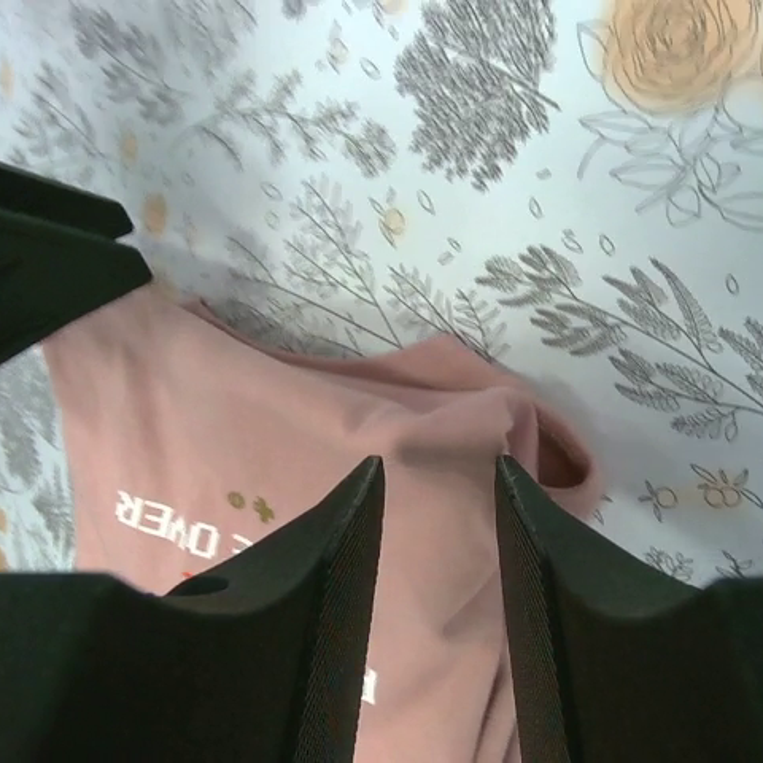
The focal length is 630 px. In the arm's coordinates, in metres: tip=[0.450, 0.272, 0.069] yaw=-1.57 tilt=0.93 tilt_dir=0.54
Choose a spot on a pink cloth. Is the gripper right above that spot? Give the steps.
Pink cloth: pixel (205, 437)
Going straight down, the gripper lands at: (456, 462)
Error right in the picture ≈ -0.119 m
Error up in the picture ≈ -0.009 m (measured in the arm's xy plane; from this camera angle, the point appears above the landing spot)
Picture right, in the arm's axes = (cos(yaw), sin(yaw)) = (cos(-1.57), sin(-1.57)) = (0.001, -1.000)
Picture up, in the arm's axes = (-sin(yaw), cos(yaw)) = (1.000, 0.001)
Move = error right × picture right + error up × picture up = -0.119 × (0.001, -1.000) + (-0.009) × (1.000, 0.001) = (-0.009, 0.119) m
Goal = tip + move = (0.450, 0.272) + (-0.009, 0.119) = (0.441, 0.391) m
Distance to move = √((-0.009)² + 0.119²) = 0.119 m
Lined up (within 0.02 m)? 0.119 ≥ 0.02, so no
